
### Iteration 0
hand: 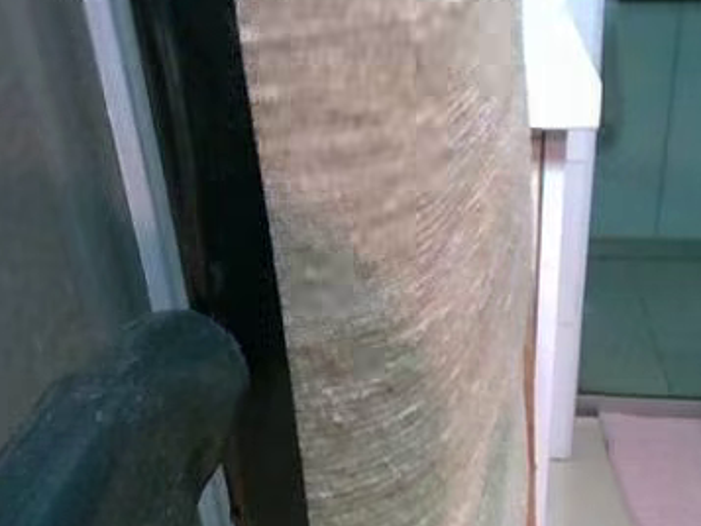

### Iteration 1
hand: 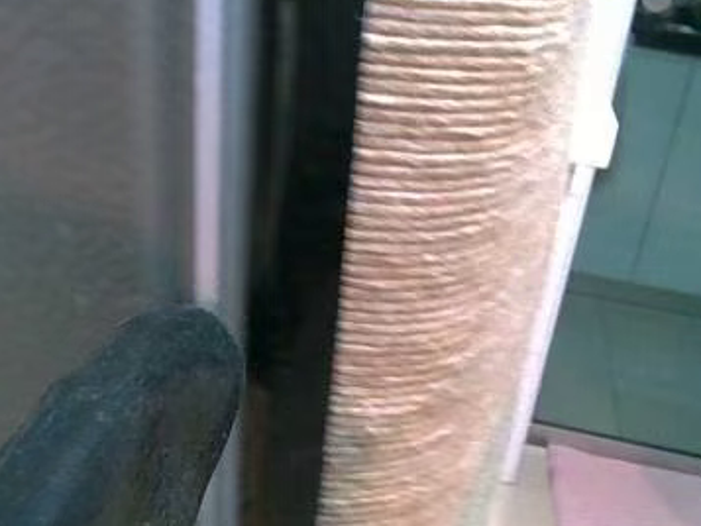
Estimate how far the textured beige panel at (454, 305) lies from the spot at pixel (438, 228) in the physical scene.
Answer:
That's roughly 1.3 cm.
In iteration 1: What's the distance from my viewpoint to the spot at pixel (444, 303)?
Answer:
The depth is 10.8 cm.
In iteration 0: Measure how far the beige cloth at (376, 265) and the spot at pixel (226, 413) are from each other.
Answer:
2.6 cm
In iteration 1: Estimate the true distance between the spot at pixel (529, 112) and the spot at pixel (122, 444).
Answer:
Around 6.2 cm.
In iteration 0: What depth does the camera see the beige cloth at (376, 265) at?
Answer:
About 10.1 cm.
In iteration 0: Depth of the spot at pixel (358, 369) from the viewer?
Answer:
Maybe 10.3 cm.
